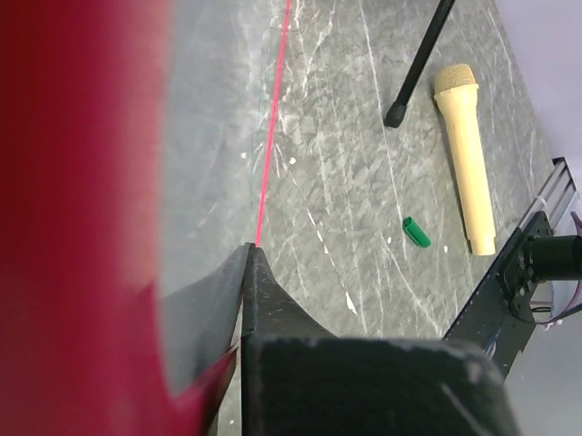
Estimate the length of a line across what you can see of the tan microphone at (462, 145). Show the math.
Actual size ≈ 23.0 cm
Endpoints: (453, 66), (476, 254)
Size in pixels = √((476 − 453)² + (254 − 66)²) = 189 px
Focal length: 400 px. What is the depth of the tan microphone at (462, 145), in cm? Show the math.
Distance from the camera = focal length × actual size ÷ size in pixels = 400 × 23.0 ÷ 189 = 48.7 cm
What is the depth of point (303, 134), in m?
0.363
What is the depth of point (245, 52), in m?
0.331
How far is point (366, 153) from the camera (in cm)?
41.1
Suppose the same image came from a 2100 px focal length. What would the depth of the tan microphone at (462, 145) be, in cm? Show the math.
Distance from the camera = focal length × actual size ÷ size in pixels = 2100 × 23.0 ÷ 189 = 255.6 cm
